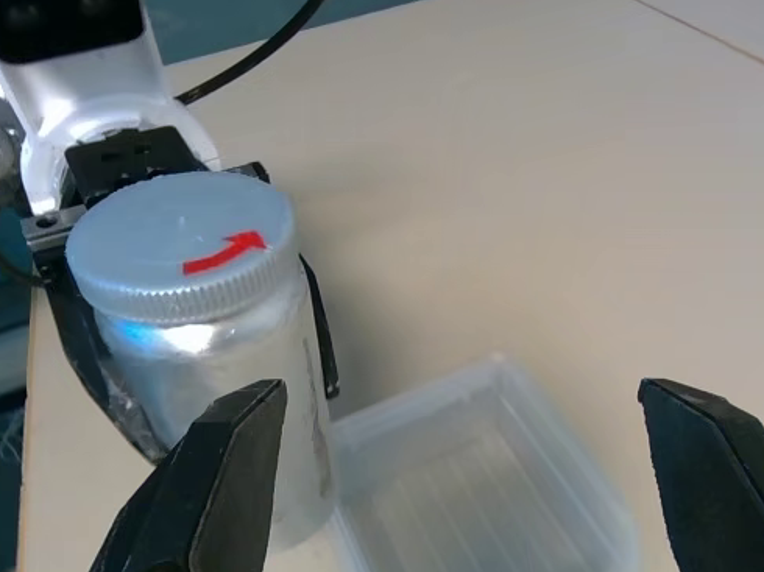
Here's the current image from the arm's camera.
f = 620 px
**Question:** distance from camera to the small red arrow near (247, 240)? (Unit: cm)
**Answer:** ~13.5 centimeters

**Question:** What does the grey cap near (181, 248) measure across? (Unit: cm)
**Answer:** ~4.9 centimeters

